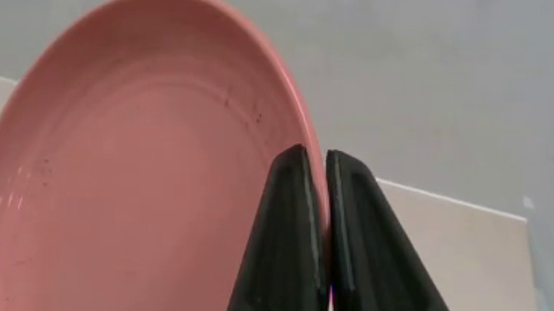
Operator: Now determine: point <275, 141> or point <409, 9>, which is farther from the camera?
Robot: point <409, 9>
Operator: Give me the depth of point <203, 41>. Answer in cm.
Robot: 17.5
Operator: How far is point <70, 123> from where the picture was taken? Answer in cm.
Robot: 21.2
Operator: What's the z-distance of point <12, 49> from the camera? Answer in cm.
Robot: 87.8
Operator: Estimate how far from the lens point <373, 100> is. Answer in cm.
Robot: 69.3
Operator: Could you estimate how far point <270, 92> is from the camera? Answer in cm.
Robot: 15.5
